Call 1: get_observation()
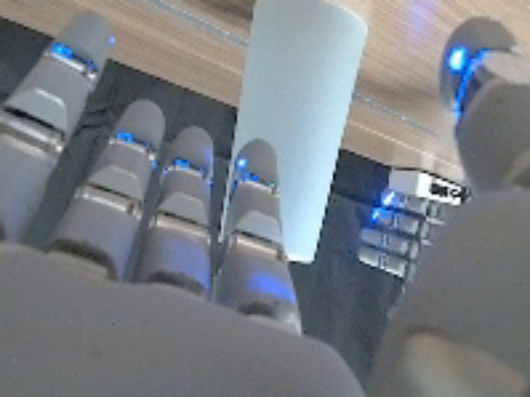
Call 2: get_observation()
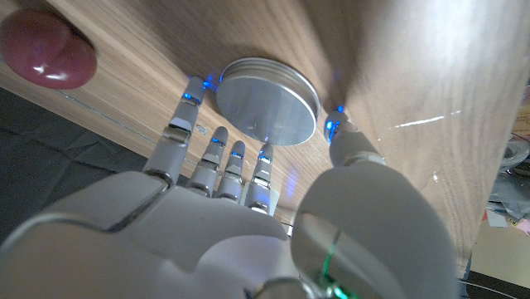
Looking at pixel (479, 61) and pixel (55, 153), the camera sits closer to pixel (479, 61).
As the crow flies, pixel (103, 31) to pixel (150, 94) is 58 millimeters.
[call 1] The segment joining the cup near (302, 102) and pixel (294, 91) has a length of 9 millimeters.
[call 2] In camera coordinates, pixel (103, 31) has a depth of 125 millimeters.
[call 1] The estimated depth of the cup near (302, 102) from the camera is 407 millimeters.
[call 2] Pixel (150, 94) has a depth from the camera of 177 millimeters.
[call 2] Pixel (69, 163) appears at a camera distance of 554 millimeters.
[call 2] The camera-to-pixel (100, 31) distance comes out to 126 millimeters.
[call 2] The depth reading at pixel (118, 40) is 127 millimeters.
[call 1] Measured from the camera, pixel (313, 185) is 413 millimeters away.
